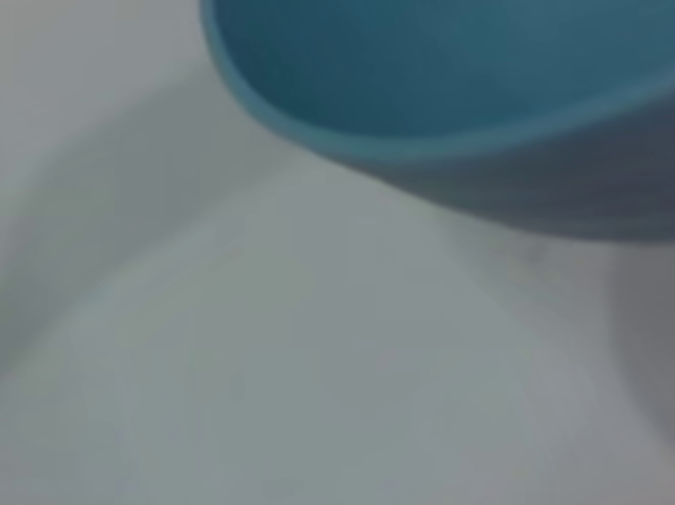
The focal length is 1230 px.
**I'd like the distance from the camera to the spot at (414,227).**
roughly 343 mm

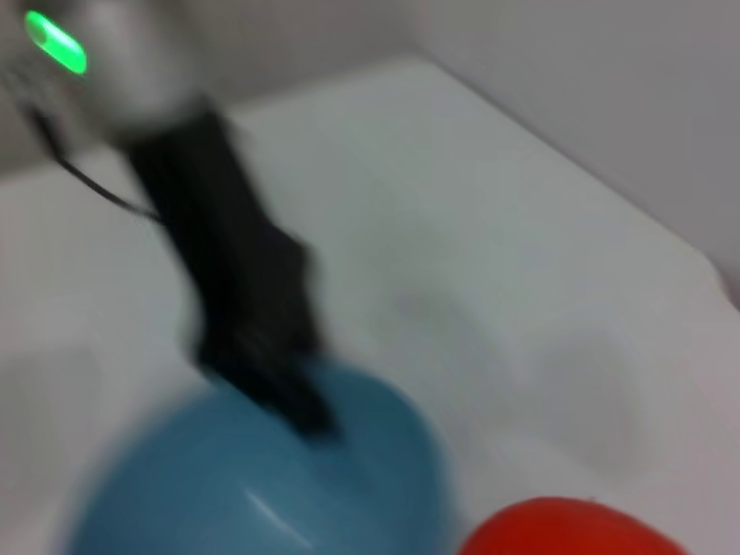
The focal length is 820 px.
**I'd like the distance from the camera to the spot at (89,413).**
roughly 504 mm

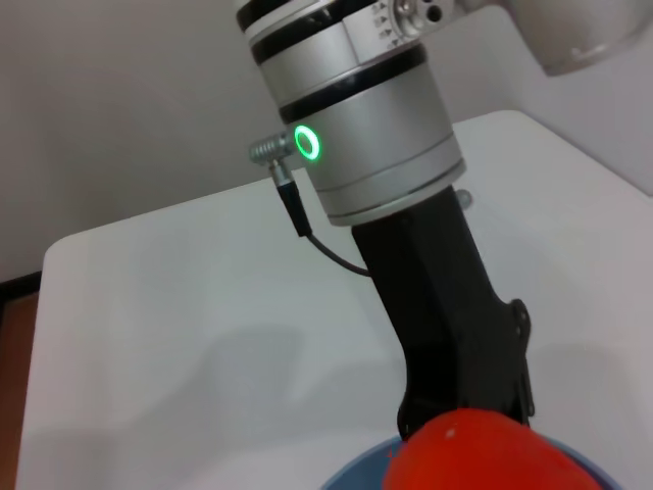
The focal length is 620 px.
**I'd like the distance from the camera to the spot at (451,96).**
roughly 836 mm

